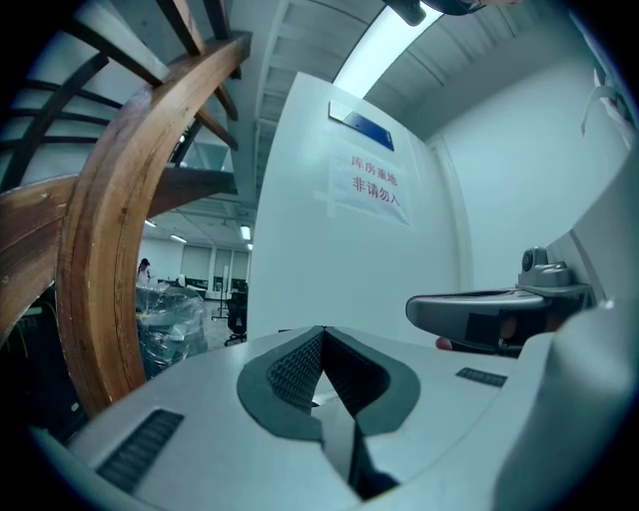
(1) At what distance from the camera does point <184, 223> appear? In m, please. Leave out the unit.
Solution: 2.78
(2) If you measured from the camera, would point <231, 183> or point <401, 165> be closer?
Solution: point <401, 165>
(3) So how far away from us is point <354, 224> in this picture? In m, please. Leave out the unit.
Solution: 0.35
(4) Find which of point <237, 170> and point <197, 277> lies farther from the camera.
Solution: point <197, 277>
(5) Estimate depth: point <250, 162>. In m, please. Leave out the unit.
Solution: 1.31
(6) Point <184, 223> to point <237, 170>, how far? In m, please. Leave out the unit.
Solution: 2.68
